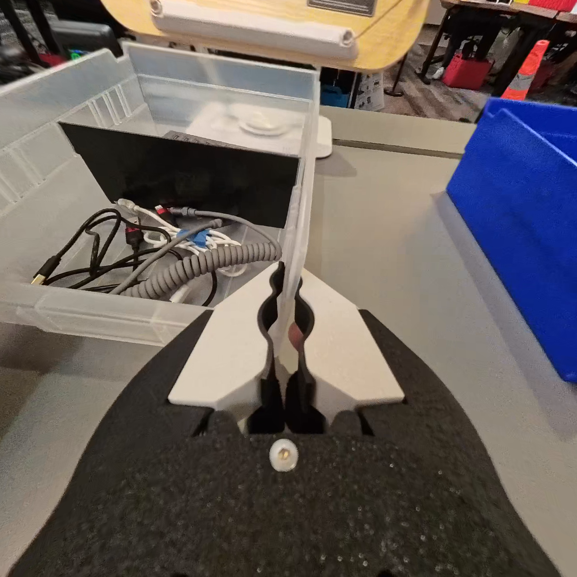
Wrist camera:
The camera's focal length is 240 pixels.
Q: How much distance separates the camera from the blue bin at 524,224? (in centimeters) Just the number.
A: 21.7
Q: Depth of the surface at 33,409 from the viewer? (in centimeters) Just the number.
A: 14.6
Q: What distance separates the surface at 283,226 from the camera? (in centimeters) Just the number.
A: 25.3
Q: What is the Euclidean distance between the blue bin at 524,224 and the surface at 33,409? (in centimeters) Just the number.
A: 39.4
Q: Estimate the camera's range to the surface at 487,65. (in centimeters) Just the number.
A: 303.0
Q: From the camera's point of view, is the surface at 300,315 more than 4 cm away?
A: yes
